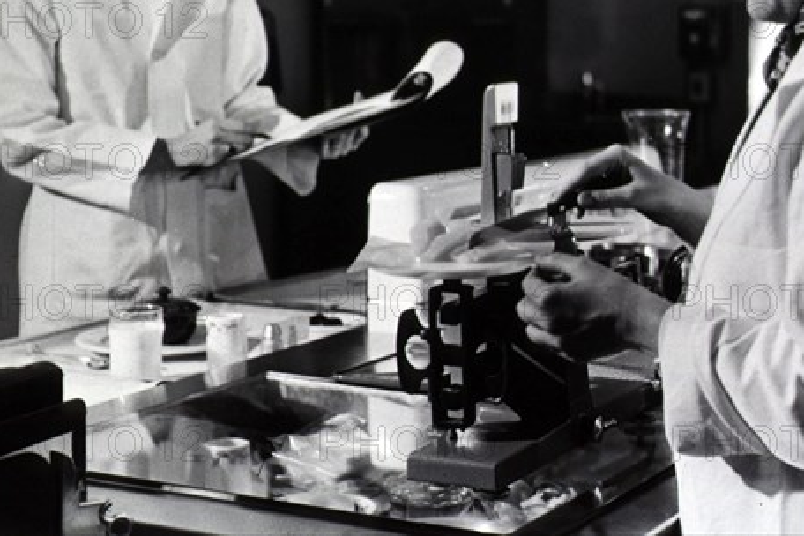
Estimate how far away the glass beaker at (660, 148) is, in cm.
307.8
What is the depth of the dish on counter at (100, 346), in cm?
258.4
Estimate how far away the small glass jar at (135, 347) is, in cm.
236.3
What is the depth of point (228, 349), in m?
2.441
